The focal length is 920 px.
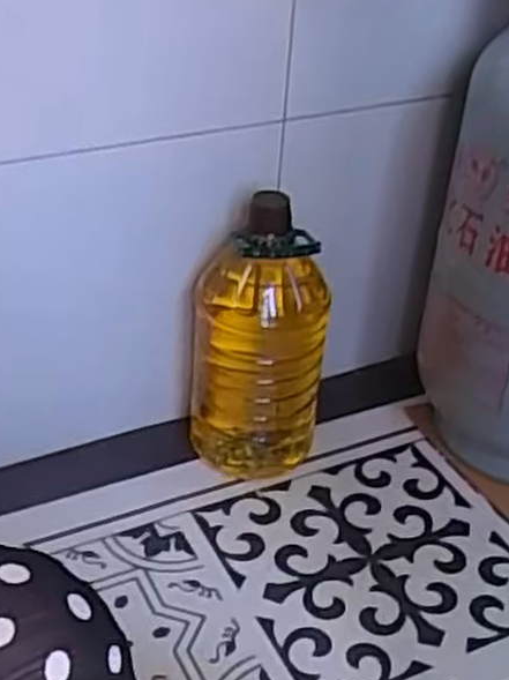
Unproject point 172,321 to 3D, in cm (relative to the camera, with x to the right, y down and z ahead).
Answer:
(-10.5, -2.2, 117.1)

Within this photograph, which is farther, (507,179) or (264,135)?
(264,135)

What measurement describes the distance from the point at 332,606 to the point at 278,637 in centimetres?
7.6

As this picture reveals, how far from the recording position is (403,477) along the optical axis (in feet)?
3.846

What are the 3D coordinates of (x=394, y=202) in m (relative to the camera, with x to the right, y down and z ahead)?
(0.176, -0.172, 1.193)

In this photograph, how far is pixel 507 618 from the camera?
98.9 centimetres

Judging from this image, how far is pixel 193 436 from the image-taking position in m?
1.186

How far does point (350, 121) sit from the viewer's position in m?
1.099

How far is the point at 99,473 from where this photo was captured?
1156 mm

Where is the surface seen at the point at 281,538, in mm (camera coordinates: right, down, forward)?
(32, 236, 1073)

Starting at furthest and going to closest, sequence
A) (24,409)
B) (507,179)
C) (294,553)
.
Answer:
(24,409) > (294,553) > (507,179)

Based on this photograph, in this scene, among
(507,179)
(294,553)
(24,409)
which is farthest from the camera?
(24,409)

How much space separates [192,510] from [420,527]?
10.98 inches

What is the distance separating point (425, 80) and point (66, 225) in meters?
0.446

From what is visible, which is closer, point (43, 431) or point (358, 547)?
point (358, 547)

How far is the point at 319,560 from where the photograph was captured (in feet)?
3.455

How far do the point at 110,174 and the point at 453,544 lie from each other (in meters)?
0.576

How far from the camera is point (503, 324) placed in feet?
3.331

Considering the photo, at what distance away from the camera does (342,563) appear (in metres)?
1.045

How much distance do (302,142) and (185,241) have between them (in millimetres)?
179

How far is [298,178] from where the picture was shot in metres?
1.133

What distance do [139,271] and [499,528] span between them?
53.1cm
